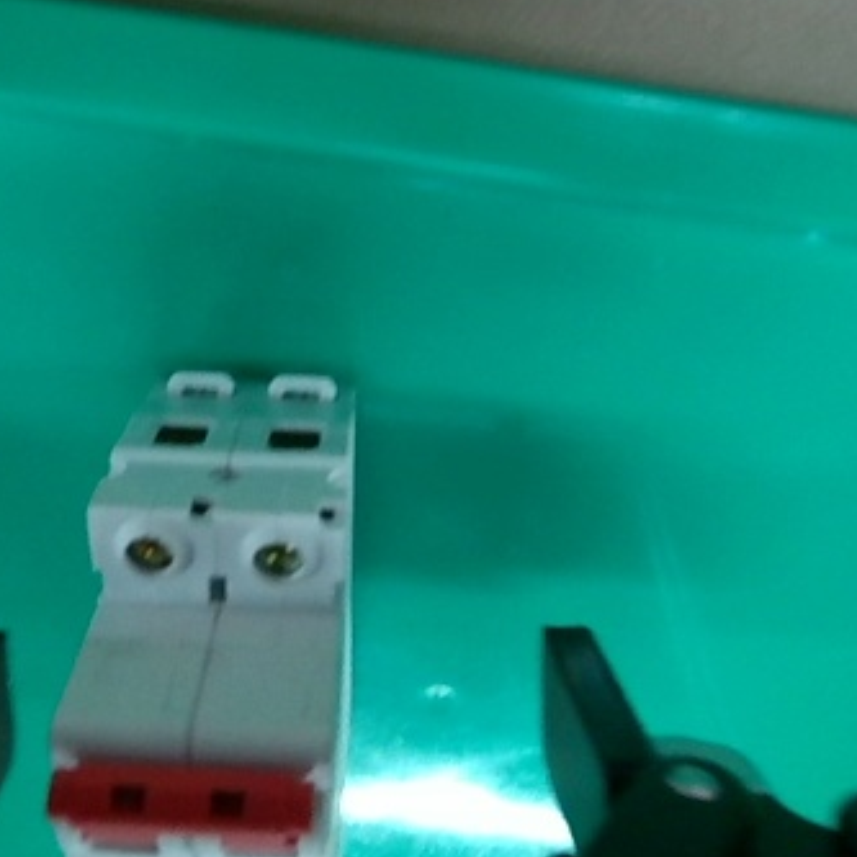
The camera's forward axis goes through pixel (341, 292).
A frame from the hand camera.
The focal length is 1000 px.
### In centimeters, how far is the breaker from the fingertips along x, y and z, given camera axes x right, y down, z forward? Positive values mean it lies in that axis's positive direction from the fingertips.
(-0.6, -0.7, -3.8)

